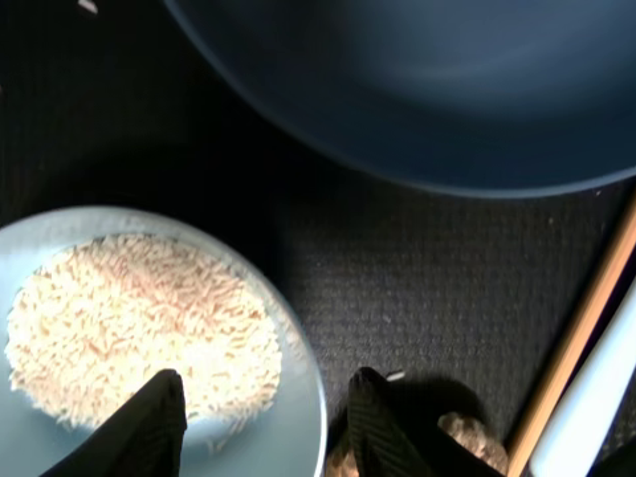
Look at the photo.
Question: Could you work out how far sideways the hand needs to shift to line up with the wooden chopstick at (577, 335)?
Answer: 11.5 centimetres to the right.

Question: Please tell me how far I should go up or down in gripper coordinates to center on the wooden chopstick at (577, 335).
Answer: 2.9 centimetres down.

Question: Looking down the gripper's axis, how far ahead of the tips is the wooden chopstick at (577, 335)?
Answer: 5.5 centimetres.

